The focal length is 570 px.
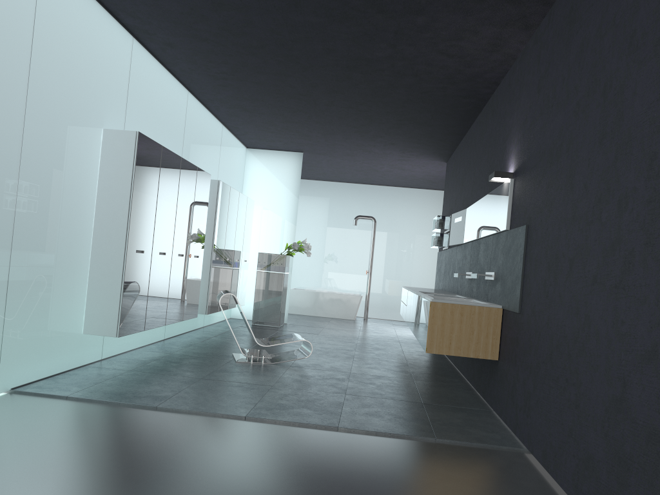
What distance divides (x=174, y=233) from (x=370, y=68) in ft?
10.7

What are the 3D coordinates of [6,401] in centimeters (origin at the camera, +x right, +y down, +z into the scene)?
(-263, 115, 465)

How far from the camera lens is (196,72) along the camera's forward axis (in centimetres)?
778

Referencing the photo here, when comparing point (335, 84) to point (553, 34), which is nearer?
point (553, 34)

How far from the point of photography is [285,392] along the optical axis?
5805 millimetres

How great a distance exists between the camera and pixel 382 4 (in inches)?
209

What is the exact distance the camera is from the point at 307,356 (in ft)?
24.6

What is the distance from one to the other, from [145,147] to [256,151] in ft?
21.0

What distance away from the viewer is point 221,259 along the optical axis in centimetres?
989

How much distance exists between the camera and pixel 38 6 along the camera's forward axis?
4.85 meters

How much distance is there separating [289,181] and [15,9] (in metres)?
8.14

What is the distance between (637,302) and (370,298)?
13.3 meters

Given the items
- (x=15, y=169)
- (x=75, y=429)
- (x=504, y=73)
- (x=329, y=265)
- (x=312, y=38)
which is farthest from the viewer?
(x=329, y=265)

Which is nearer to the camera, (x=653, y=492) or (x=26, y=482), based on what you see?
(x=653, y=492)

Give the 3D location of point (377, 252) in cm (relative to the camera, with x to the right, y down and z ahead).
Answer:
(134, -22, 1618)

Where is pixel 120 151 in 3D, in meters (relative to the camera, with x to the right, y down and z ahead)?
(-2.25, -1.16, 6.12)

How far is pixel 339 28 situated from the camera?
19.5 ft

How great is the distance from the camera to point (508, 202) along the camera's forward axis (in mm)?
5894

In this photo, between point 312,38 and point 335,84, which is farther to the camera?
point 335,84

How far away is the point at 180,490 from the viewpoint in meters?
3.21

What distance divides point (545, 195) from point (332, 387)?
304cm

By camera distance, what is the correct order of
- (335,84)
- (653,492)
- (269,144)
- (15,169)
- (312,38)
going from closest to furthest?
(653,492), (15,169), (312,38), (335,84), (269,144)

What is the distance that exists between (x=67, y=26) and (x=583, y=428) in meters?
5.42
